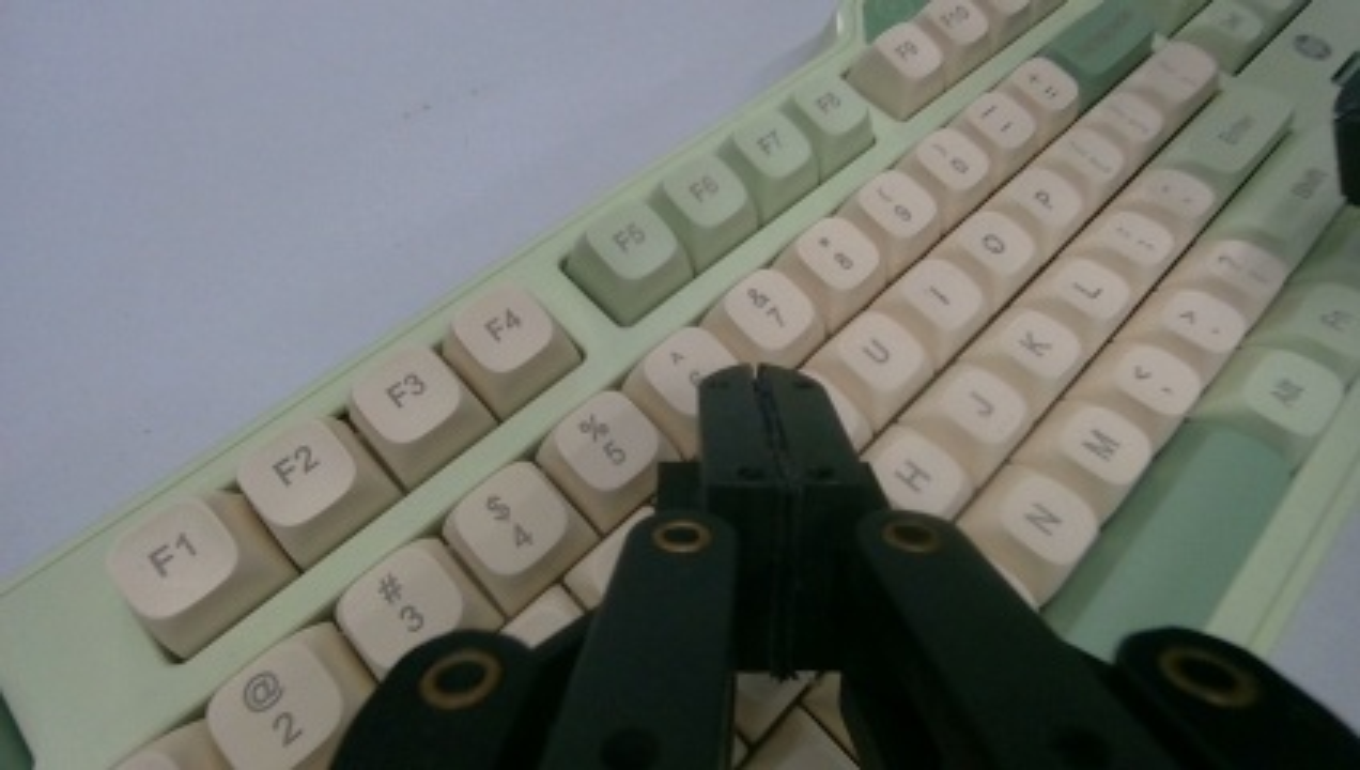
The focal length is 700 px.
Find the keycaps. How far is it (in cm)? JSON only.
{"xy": [408, 412], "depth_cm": 11.0}
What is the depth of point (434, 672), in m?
0.059
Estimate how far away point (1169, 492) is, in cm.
11.7
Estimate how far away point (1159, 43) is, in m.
0.181
